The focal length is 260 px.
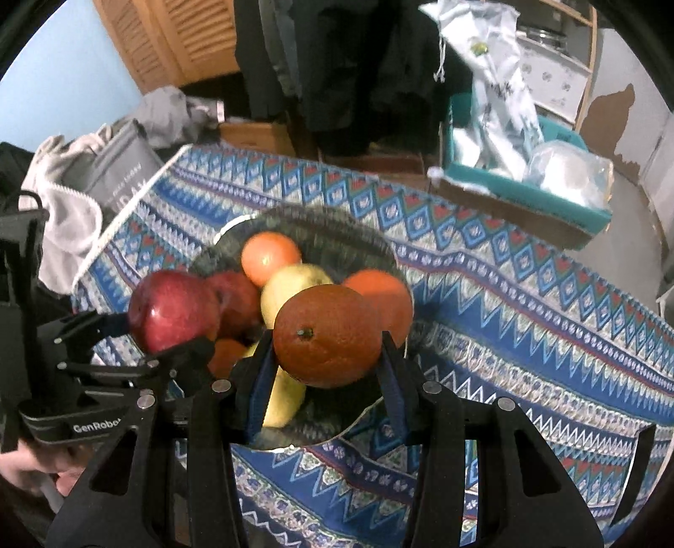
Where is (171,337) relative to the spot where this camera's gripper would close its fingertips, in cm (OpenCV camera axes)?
(-9.7, 0.3, 0.8)

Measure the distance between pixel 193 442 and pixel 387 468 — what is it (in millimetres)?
178

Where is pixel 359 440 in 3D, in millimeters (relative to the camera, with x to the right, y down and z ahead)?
(28, 141, 185)

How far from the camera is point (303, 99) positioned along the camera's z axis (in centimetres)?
43.6

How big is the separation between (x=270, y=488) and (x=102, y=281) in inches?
16.64

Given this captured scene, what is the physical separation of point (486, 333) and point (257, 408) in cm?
21.1

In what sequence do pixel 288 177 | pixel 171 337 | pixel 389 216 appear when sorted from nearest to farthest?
1. pixel 171 337
2. pixel 389 216
3. pixel 288 177

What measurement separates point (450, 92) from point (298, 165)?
1.189 ft

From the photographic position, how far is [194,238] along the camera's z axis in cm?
35.3

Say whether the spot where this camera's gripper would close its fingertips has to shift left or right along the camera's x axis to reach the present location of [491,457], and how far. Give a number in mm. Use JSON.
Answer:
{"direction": "right", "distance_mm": 45}

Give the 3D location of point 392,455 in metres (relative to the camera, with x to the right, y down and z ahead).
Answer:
(0.053, 0.144, 0.163)

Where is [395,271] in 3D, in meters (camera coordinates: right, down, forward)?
(0.059, -0.001, 0.215)

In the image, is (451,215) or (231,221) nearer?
(451,215)

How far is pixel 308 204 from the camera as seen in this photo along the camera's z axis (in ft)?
1.076

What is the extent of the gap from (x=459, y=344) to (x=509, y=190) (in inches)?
11.40

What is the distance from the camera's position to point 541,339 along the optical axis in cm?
19.4

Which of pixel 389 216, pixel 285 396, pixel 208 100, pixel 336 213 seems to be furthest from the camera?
pixel 208 100

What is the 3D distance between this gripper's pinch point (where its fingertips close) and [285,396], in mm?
87

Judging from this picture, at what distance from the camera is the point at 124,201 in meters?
0.470

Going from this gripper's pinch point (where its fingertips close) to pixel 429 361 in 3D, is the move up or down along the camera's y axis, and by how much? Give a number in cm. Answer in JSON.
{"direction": "down", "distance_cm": 3.7}

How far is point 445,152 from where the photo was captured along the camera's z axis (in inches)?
15.04

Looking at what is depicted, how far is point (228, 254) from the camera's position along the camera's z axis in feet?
0.949

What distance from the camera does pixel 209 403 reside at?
0.212 ft

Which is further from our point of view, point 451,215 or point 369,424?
point 451,215

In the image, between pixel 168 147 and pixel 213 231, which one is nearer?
pixel 213 231

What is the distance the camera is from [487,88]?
0.279 meters

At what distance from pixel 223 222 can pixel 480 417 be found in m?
0.371
